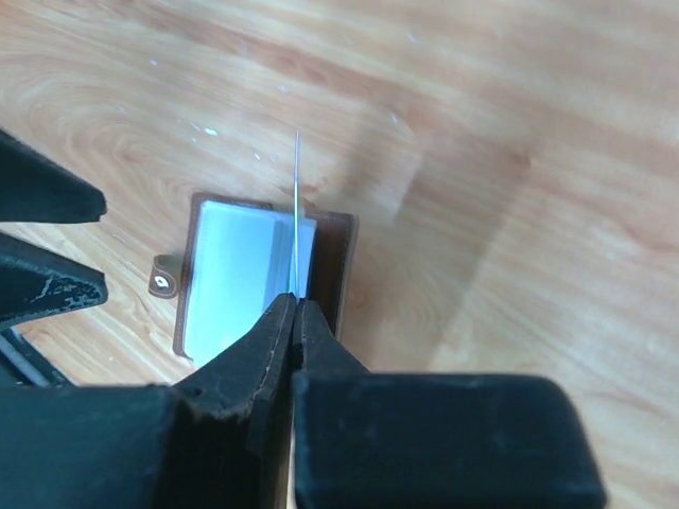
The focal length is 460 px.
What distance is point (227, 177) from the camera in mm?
271

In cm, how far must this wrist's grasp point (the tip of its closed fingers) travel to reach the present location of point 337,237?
9.8

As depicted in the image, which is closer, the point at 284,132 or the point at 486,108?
the point at 486,108

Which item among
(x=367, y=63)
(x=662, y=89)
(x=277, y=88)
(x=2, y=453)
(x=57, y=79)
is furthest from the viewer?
(x=57, y=79)

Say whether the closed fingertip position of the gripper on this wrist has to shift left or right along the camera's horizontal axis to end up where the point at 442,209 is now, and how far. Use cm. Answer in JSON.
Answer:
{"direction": "right", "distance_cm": 6.4}

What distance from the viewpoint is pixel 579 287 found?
0.661 ft

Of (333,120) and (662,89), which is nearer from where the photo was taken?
(662,89)

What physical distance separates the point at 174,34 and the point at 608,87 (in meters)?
0.247

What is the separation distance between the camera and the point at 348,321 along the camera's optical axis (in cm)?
24.2

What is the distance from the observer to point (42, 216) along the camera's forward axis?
182mm

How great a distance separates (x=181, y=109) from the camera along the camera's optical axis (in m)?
0.284

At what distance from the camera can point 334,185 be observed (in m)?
0.244

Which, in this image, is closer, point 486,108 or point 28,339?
point 486,108

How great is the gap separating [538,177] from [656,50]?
65 millimetres

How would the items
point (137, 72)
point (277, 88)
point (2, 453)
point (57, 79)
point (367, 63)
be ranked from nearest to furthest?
point (2, 453) < point (367, 63) < point (277, 88) < point (137, 72) < point (57, 79)

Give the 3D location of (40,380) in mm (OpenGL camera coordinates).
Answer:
(-236, -99, -345)

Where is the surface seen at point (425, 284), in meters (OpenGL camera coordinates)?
(0.042, -0.015, -0.227)

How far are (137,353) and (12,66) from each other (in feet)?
0.849

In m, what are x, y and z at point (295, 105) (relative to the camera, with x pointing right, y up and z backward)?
(-0.025, 0.083, -0.253)

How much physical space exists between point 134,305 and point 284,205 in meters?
0.133

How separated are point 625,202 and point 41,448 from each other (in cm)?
21.9

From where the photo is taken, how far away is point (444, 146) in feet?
0.729

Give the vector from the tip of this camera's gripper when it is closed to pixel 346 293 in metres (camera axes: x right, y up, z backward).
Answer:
(0.018, -0.003, -0.093)

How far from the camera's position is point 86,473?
0.029m

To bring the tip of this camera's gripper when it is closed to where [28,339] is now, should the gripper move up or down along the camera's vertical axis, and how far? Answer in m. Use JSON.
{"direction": "down", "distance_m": 0.051}

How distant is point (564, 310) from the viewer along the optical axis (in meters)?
0.204

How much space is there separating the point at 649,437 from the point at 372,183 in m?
0.163
